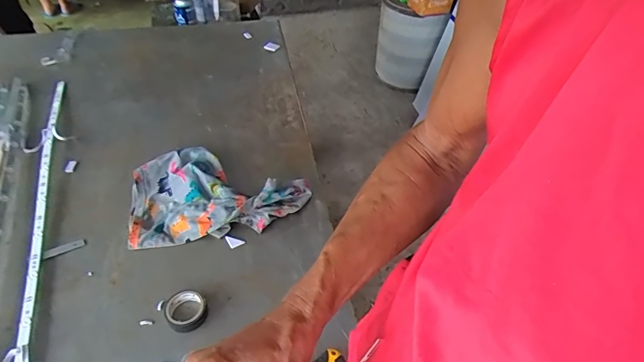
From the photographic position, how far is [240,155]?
0.81 m

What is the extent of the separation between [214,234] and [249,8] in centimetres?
127.3

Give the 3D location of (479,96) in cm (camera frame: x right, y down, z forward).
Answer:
(12.0, -6.5, 31.7)

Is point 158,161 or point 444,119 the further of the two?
point 158,161

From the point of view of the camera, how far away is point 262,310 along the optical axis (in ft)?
1.92

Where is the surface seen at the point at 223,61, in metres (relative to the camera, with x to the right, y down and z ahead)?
(-0.251, -0.305, 1.067)

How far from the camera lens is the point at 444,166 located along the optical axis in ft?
1.37

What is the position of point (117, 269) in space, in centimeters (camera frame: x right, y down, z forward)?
(-30.1, 13.1, 61.5)

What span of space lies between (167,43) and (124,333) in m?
0.78

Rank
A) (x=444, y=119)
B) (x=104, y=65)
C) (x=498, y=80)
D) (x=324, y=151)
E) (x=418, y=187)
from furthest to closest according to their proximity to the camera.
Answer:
(x=324, y=151)
(x=104, y=65)
(x=418, y=187)
(x=444, y=119)
(x=498, y=80)

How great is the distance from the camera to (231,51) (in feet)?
3.64

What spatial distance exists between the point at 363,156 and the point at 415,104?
0.52 meters

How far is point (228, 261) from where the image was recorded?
636 mm

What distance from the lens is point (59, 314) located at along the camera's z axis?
55.6 cm

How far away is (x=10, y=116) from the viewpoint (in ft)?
2.81

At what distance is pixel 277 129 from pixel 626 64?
0.74 m

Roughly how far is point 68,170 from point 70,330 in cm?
32.8

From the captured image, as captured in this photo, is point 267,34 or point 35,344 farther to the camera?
point 267,34

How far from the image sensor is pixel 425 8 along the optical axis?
2133mm

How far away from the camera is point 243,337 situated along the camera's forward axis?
297 millimetres

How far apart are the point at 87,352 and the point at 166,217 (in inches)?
8.90

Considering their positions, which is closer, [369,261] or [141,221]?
[369,261]

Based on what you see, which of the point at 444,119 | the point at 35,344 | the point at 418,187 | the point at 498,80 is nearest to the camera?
the point at 498,80
